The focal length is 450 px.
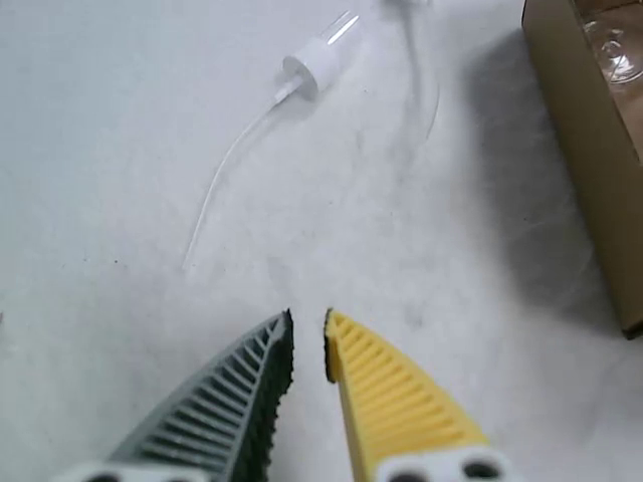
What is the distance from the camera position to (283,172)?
21.8cm

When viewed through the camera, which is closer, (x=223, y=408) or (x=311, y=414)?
(x=223, y=408)

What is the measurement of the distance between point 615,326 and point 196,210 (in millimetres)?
181

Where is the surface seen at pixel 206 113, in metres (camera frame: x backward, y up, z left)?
(-0.246, 0.070, 0.062)

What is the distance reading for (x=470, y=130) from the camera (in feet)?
0.677

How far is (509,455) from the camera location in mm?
150

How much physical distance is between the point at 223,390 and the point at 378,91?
17.3 centimetres

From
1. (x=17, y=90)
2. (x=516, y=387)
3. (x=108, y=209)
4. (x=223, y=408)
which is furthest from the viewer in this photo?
(x=17, y=90)

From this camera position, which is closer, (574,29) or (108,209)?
(574,29)

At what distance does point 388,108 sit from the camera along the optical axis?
221 millimetres

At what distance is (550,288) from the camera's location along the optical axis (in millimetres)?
170

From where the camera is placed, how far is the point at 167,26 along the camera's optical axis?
28.5cm

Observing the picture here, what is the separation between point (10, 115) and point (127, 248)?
0.467 feet

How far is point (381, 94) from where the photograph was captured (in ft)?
0.741

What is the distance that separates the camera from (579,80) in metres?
0.171

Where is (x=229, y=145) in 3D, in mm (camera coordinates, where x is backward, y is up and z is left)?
(-233, 50, 47)

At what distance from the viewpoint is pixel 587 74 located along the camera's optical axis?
0.164 m

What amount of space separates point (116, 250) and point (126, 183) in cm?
3.9

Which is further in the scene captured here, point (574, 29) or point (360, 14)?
point (360, 14)

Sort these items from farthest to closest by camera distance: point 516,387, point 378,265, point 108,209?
point 108,209 → point 378,265 → point 516,387

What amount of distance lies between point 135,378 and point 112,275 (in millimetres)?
52

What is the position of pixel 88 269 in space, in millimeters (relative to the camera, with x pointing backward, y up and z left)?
(-218, -13, 112)

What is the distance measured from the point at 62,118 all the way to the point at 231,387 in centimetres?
23.9
